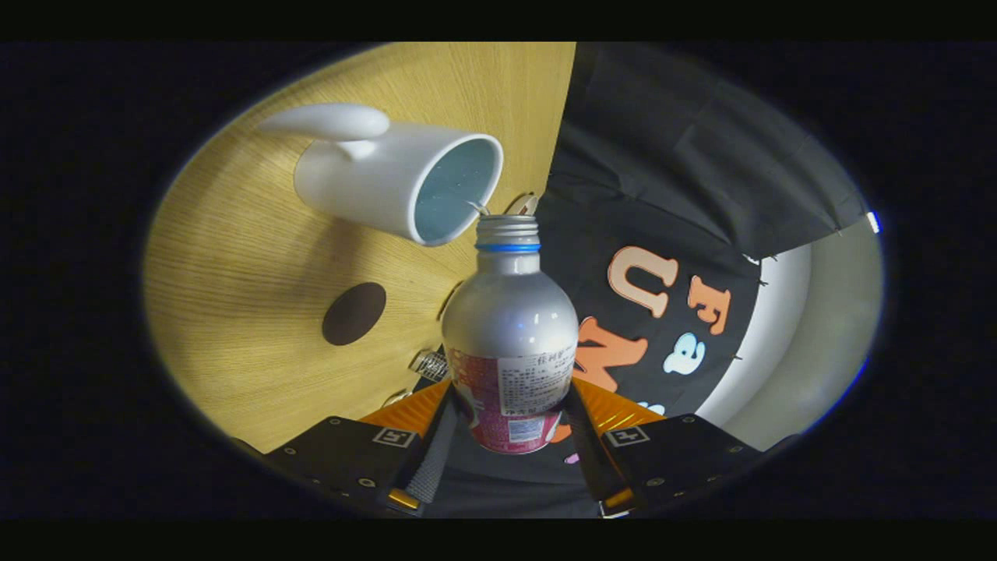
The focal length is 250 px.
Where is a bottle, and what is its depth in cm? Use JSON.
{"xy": [510, 318], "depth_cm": 9.6}
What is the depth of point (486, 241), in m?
0.103
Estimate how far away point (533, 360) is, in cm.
9.8
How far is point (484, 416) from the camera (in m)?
0.113
